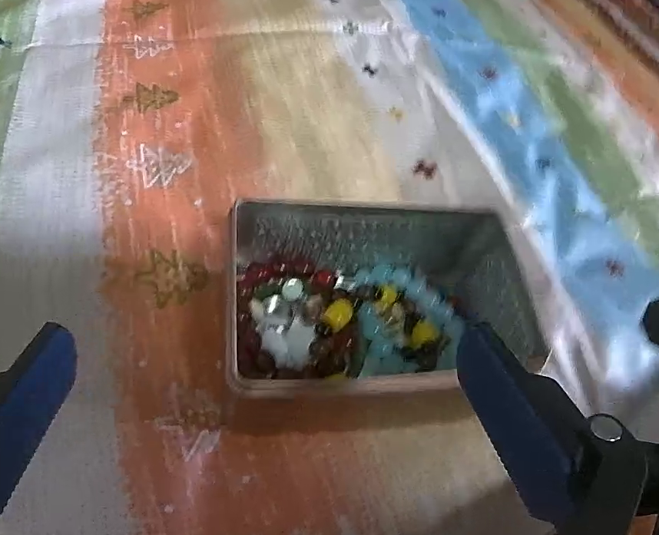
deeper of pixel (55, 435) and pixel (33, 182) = Pixel (33, 182)
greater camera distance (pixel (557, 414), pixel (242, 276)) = Pixel (242, 276)
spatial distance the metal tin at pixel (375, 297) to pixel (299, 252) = 4.9 cm
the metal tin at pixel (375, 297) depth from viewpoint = 26.1 cm
